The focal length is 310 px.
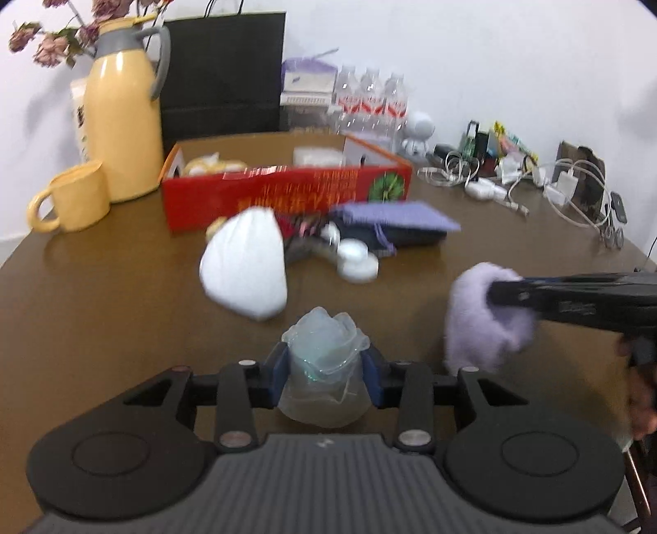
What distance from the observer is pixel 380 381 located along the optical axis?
0.10m

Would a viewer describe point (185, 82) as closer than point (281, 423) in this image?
No

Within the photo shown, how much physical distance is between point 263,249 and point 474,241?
28.6 centimetres

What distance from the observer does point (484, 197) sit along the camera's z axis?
0.53 m

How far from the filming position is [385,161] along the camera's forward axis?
17.59 inches

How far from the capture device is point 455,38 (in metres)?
0.59

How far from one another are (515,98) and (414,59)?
1.293 ft

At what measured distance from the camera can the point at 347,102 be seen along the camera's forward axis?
0.62 metres

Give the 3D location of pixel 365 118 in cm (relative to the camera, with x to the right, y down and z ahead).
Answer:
(8.9, -36.6, 65.2)

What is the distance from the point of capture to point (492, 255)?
36.0cm

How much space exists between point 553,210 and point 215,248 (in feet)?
2.36

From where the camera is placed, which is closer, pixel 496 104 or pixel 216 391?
pixel 216 391

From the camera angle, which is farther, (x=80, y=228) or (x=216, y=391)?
(x=80, y=228)

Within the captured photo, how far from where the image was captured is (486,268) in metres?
0.21

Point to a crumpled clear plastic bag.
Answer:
(325, 362)

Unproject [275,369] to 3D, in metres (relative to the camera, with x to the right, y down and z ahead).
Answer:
(-0.020, 0.035, 0.110)

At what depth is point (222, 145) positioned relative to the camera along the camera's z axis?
1.596 feet

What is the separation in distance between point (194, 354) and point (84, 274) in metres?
0.19

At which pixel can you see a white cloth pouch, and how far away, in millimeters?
(246, 267), 251 millimeters
